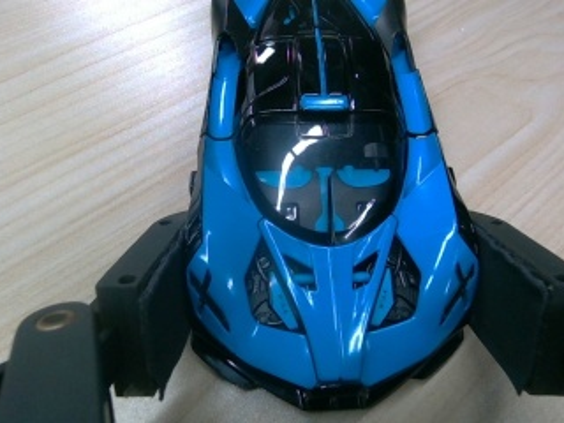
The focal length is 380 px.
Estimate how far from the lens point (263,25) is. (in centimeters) 9.7 centimeters.
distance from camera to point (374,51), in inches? 3.6 inches.
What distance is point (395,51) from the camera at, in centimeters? 9.9 centimeters.
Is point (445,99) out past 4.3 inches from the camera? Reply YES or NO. YES.
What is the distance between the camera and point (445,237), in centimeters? 7.7 centimeters.
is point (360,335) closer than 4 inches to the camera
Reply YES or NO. YES.
